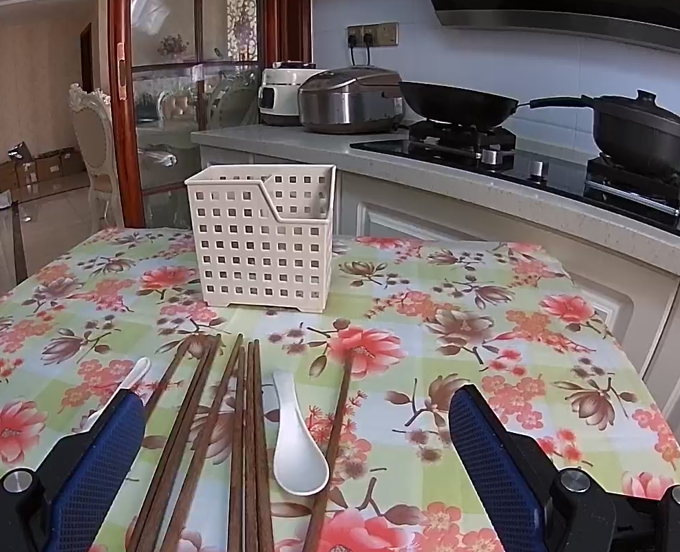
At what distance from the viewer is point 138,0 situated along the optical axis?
123.1cm

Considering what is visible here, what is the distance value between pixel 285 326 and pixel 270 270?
0.061 meters

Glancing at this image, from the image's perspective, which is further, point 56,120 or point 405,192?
point 56,120

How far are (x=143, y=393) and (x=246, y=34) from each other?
5.754 ft

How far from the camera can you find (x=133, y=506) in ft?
0.746

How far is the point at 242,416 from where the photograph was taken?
0.314 metres

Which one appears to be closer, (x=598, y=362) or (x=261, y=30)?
(x=598, y=362)

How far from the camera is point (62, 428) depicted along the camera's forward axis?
280mm

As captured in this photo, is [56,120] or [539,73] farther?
[56,120]

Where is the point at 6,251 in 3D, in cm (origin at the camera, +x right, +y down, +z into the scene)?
(-248.3, -19.8, 246.7)

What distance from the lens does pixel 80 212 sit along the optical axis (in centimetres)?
333.8

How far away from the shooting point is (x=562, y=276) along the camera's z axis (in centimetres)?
57.7

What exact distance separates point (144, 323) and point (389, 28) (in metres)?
1.405

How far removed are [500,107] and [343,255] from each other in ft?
1.884

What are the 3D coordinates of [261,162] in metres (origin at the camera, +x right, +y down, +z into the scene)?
(-0.225, -0.332, 1.192)

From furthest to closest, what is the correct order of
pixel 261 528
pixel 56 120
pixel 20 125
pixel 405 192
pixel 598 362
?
1. pixel 56 120
2. pixel 20 125
3. pixel 405 192
4. pixel 598 362
5. pixel 261 528

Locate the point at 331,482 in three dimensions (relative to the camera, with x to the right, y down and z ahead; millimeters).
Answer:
(-3, 138, 262)

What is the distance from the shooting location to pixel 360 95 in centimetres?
120.0

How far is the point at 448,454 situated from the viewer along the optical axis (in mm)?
288

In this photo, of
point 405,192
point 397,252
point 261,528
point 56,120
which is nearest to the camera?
point 261,528

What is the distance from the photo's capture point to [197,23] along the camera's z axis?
144.8 cm

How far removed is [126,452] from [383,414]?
0.846 ft

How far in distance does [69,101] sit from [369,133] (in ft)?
6.527
